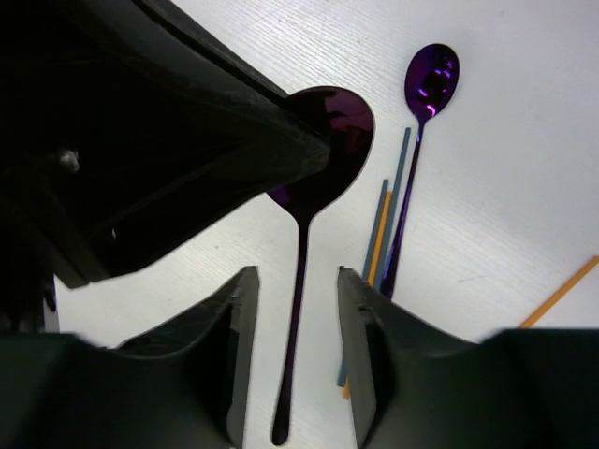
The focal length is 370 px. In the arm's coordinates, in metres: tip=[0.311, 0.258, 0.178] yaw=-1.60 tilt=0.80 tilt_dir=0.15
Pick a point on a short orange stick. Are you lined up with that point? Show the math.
Short orange stick: at (379, 238)
Going straight down, the gripper lands at: (336, 232)
Error right in the image ≈ 0.037 m
Error up in the image ≈ -0.005 m
Image right, in the arm's axes = (cos(yaw), sin(yaw)) = (cos(-1.60), sin(-1.60)) = (-0.029, -1.000)
Image up, in the arm's axes = (-sin(yaw), cos(yaw)) = (1.000, -0.029)
Move = error right × image right + error up × image up = 0.037 × (-0.029, -1.000) + (-0.005) × (1.000, -0.029) = (-0.006, -0.037) m
Goal = tip + move = (0.311, 0.258) + (-0.006, -0.037) = (0.305, 0.221) m
Length of the move = √((-0.006)² + (-0.037)²) = 0.037 m
Lined up (within 0.02 m)? 0.037 ≥ 0.02, so no
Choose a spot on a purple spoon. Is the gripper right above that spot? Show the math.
Purple spoon: at (332, 140)
Going straight down, the gripper lands at: (336, 232)
Error right in the image ≈ 0.018 m
Error up in the image ≈ 0.050 m
Image right, in the arm's axes = (cos(yaw), sin(yaw)) = (cos(-1.60), sin(-1.60)) = (-0.029, -1.000)
Image up, in the arm's axes = (-sin(yaw), cos(yaw)) = (1.000, -0.029)
Move = error right × image right + error up × image up = 0.018 × (-0.029, -1.000) + 0.050 × (1.000, -0.029) = (0.049, -0.019) m
Goal = tip + move = (0.311, 0.258) + (0.049, -0.019) = (0.360, 0.239) m
Length of the move = √(0.049² + (-0.019)²) = 0.053 m
Lined up (within 0.02 m)? 0.053 ≥ 0.02, so no
